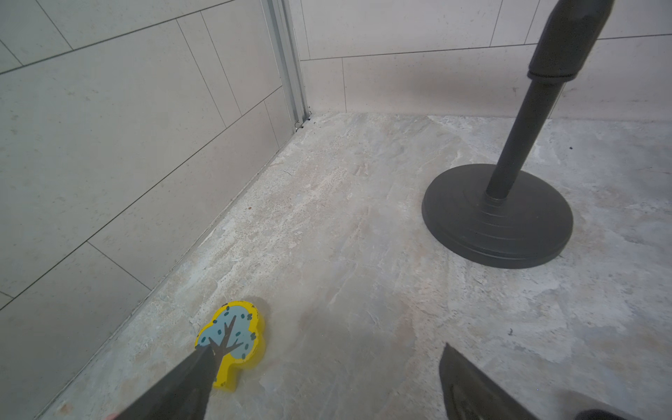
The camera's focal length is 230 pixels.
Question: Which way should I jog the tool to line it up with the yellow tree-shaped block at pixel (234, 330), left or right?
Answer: Left.

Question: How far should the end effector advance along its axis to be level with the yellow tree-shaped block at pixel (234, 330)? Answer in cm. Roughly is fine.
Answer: 6 centimetres.

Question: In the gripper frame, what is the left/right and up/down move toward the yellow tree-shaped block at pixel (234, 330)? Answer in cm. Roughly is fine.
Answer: Left 7 centimetres, down 6 centimetres.

